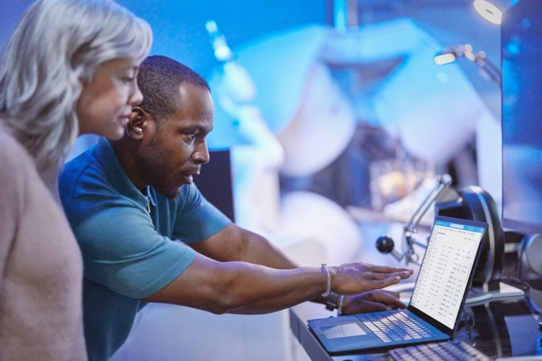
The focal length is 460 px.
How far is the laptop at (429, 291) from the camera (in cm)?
93.9
